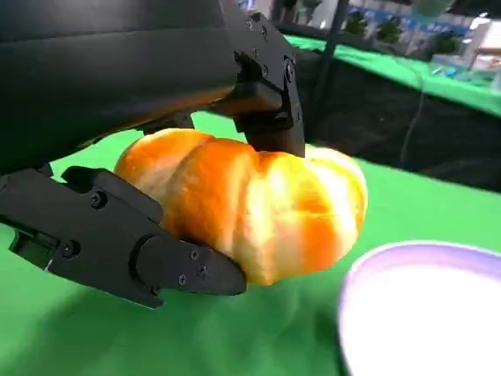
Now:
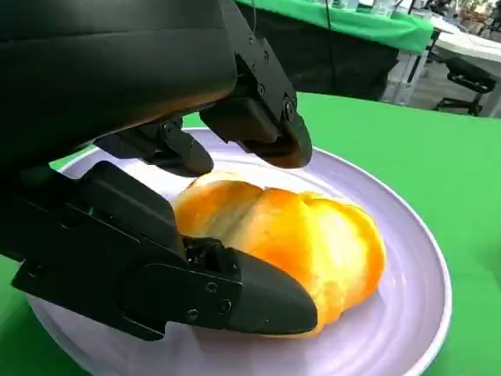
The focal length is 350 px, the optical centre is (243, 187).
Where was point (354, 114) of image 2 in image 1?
out of view
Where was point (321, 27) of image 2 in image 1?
[496, 117]
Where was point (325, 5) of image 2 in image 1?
out of view
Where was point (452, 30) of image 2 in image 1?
out of view
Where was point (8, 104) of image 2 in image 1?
on the gripper
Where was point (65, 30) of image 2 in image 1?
on the gripper
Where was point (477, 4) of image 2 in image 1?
out of view
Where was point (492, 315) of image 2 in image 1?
out of view
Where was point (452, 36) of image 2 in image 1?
out of view
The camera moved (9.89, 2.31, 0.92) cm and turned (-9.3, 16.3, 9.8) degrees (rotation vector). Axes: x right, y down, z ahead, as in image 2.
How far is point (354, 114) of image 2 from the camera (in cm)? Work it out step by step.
Same point in image 1: out of view, so can't triangulate
Estimated depth ≈ 43.5 cm
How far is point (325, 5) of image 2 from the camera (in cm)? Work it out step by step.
Same point in image 1: out of view, so can't triangulate
Estimated depth ≈ 81.9 cm
